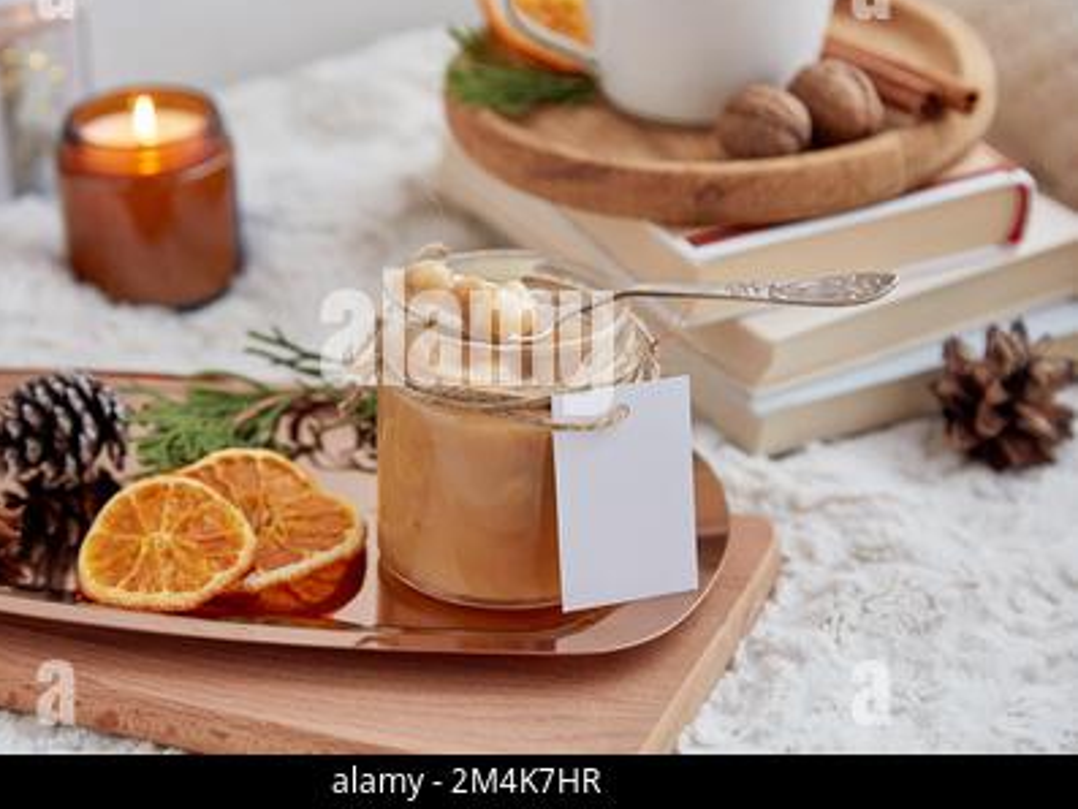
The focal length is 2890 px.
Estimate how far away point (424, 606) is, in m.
0.83
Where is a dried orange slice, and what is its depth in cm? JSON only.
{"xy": [286, 528], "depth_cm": 84.8}
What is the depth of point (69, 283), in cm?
103.4
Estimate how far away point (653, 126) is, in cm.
101.0
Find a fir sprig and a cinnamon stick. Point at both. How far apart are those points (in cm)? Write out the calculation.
Fir sprig: at (256, 414), depth ≈ 91.4 cm
Cinnamon stick: at (908, 80), depth ≈ 99.3 cm
Offset in the image plane ≈ 24.6 cm
Depth offset = 99.3 - 91.4 = 7.9 cm
Straight-line distance = sqrt(offset in the image plane^2 + depth offset^2) = sqrt(24.6^2 + 7.9^2) = 25.8 cm
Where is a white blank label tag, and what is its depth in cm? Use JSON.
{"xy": [625, 495], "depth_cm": 81.0}
